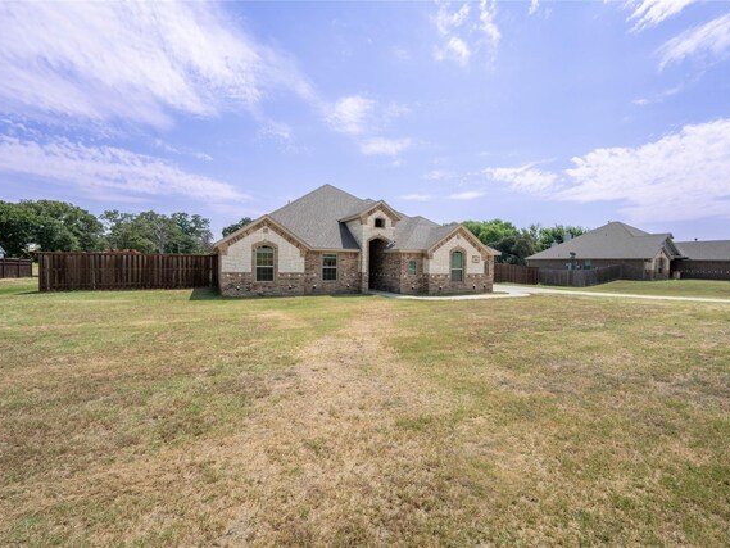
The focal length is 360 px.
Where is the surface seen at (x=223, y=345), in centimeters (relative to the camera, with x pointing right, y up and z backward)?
(-342, -176, -880)

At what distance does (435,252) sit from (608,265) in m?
28.3

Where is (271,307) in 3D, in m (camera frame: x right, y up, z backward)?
(-4.06, -1.47, -15.68)

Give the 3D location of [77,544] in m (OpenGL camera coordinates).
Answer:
(-2.29, -2.16, -2.92)

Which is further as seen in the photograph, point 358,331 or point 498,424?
point 358,331

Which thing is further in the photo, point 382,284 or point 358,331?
point 382,284

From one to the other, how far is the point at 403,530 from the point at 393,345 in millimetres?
5923

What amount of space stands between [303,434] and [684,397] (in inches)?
241

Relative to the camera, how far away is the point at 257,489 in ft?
11.7

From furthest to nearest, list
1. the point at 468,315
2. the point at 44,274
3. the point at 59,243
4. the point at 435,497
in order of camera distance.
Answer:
the point at 59,243 → the point at 44,274 → the point at 468,315 → the point at 435,497

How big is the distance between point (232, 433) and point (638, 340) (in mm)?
10292

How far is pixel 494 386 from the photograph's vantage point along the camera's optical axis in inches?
241

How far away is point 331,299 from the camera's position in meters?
18.8

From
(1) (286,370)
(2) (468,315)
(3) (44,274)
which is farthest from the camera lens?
(3) (44,274)

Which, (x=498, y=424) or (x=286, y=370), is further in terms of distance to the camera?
(x=286, y=370)

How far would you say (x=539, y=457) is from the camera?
4.02 m

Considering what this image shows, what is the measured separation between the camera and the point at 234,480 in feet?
12.2

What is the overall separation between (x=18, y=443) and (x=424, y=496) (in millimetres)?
4763

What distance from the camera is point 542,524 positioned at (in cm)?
306

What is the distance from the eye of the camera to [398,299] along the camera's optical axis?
1887 centimetres

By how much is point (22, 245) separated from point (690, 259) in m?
99.5

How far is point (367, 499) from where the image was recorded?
3399mm

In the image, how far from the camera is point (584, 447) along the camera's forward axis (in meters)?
4.21
